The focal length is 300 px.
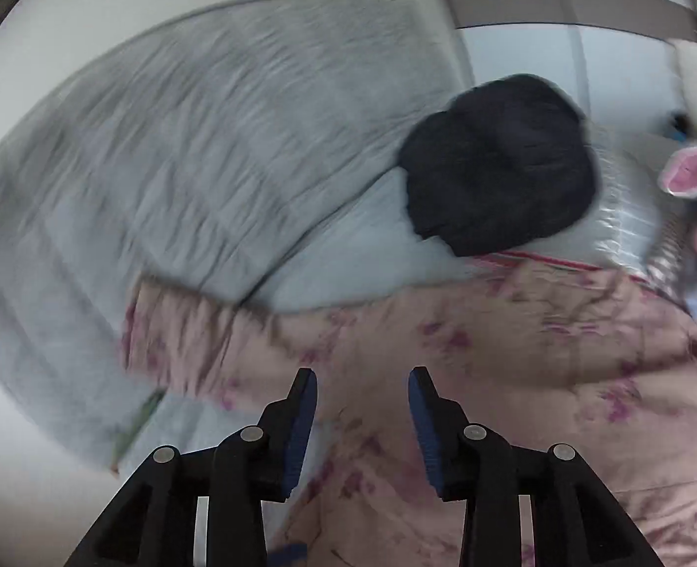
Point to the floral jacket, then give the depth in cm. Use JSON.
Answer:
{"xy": [535, 371], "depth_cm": 32.6}

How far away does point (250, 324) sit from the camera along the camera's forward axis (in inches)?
21.39

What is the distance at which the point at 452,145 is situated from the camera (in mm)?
535

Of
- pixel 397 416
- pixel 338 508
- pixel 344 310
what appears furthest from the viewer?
pixel 344 310

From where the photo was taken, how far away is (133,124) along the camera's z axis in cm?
37.3

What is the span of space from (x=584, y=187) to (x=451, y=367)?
0.376 meters

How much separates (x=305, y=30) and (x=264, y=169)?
16.88 inches

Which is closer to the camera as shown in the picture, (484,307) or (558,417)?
(558,417)

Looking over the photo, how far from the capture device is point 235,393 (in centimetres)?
47.9

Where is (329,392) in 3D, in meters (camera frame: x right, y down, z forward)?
(-0.029, 0.159, 0.427)

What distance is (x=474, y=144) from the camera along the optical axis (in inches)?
19.48

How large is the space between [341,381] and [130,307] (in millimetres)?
362

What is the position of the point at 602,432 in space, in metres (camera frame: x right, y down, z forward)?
(0.284, 0.166, 0.220)

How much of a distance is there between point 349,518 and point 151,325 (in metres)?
0.412

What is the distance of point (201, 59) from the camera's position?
1.412 feet

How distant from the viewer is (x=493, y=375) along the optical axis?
0.345 meters

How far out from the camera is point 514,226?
435 mm
